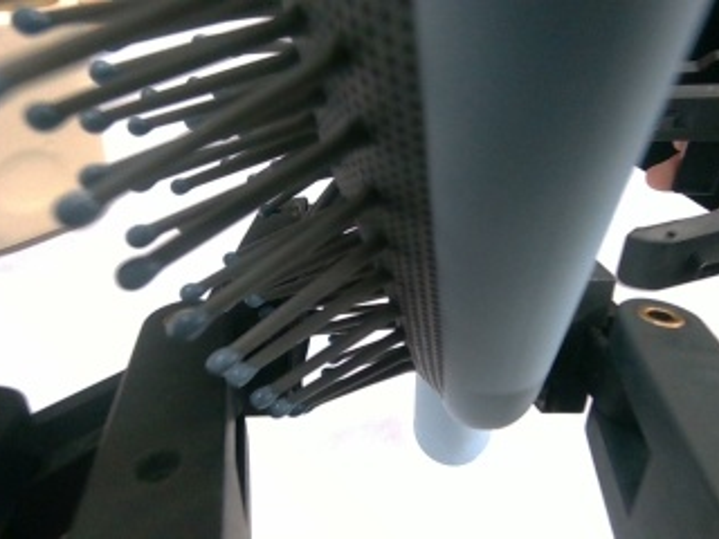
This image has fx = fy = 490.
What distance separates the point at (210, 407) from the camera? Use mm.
Roughly 63 mm.
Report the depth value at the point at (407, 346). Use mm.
Roughly 84 mm.
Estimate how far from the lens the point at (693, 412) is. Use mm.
Roughly 59 mm.
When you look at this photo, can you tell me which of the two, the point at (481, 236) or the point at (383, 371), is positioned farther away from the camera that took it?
The point at (383, 371).
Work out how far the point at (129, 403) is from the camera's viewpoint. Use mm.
Roughly 63 mm.
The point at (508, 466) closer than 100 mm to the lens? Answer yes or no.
No.
